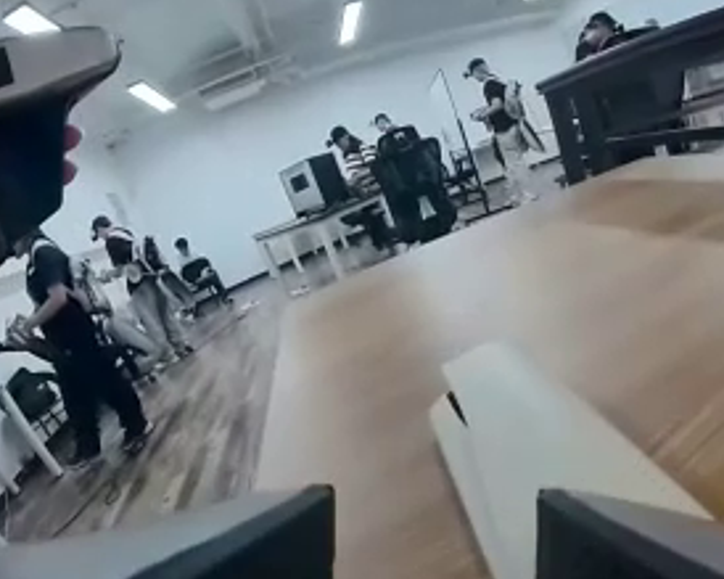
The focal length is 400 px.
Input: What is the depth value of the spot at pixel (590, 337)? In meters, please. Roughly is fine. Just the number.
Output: 0.24
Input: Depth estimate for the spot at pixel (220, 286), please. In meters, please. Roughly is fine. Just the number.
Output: 5.85
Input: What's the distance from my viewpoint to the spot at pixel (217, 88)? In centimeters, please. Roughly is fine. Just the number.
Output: 552
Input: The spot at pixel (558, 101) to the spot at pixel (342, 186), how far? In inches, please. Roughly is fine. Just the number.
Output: 104
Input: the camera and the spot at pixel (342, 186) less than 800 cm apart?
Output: Yes
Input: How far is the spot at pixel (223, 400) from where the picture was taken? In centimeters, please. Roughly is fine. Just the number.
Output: 248
